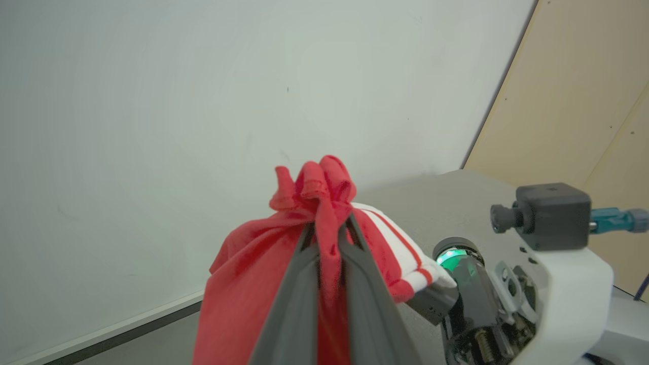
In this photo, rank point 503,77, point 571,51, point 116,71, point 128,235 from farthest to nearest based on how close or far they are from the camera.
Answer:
point 503,77, point 571,51, point 128,235, point 116,71

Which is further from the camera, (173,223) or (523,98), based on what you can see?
(523,98)

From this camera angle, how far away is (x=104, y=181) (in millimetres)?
402

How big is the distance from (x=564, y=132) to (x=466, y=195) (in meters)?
0.728

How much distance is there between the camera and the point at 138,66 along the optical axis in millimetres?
369

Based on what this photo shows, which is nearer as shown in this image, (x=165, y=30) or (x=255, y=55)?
(x=165, y=30)

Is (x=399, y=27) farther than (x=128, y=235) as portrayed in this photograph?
Yes

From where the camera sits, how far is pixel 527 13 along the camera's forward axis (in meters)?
1.197

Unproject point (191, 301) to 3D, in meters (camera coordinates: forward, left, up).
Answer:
(0.635, 0.347, -0.284)

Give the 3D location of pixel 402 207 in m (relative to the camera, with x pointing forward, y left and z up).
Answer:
(0.729, -0.230, -0.042)

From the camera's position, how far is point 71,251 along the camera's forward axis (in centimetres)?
40.9

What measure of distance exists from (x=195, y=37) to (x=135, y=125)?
0.179 metres

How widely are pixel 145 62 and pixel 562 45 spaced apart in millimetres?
1561

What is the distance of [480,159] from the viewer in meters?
1.419

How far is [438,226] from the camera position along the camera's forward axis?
0.661 meters

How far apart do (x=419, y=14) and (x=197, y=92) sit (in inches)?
27.04

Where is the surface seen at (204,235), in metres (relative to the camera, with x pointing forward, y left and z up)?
(0.580, 0.285, -0.100)

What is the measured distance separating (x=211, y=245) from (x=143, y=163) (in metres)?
0.256

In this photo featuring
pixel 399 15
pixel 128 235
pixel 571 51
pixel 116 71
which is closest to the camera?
pixel 116 71

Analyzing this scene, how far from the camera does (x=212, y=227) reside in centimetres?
58.5

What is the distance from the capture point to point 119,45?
34.4cm

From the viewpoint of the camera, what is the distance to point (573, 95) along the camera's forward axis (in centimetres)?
103.7

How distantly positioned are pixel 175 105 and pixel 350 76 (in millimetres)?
441
